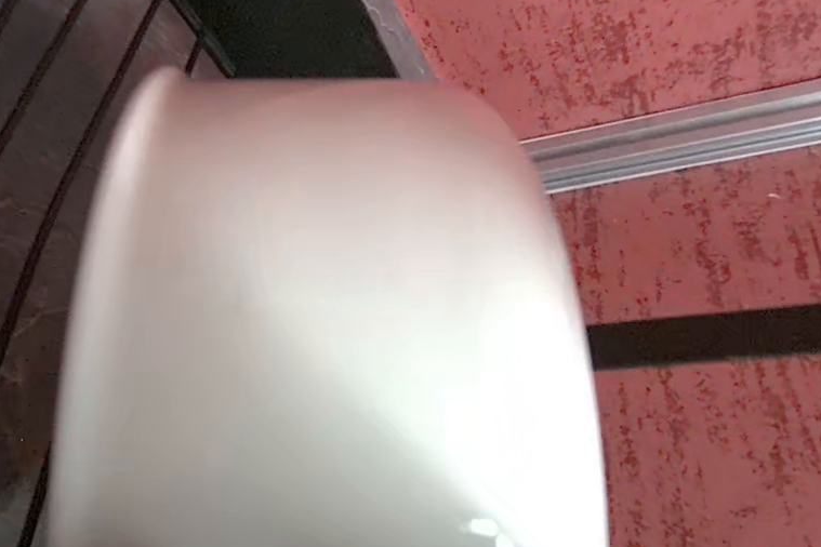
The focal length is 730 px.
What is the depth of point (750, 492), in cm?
44.8
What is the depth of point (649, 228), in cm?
55.8
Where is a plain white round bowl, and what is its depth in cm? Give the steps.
Position in the image: (331, 511)
Edge pixels: (53, 455), (600, 455)
Span in pixels = 600 − 53 = 547 px
True span ≈ 5.3 cm
Distance = focal length × true span / span in pixels = 730 × 5.3 / 547 = 7.1 cm
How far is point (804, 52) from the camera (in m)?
0.50
